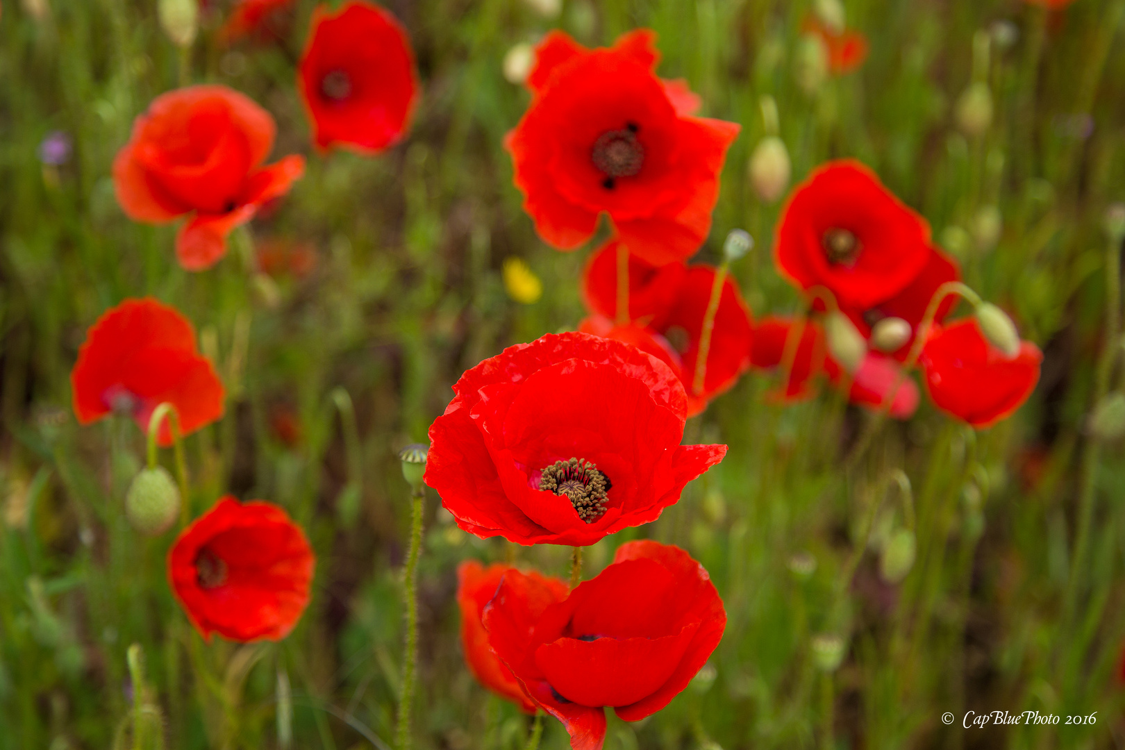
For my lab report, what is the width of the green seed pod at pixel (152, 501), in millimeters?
15 mm
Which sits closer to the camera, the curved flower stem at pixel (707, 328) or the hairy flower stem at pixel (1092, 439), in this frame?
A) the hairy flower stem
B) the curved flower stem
B
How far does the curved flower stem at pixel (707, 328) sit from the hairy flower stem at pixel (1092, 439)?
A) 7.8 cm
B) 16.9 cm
B
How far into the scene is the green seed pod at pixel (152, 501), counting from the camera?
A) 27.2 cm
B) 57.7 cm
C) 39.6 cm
C
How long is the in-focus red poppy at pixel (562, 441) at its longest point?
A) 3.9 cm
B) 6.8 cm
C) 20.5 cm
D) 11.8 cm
B
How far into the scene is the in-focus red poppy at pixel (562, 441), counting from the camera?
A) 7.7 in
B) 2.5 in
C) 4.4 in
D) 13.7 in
D
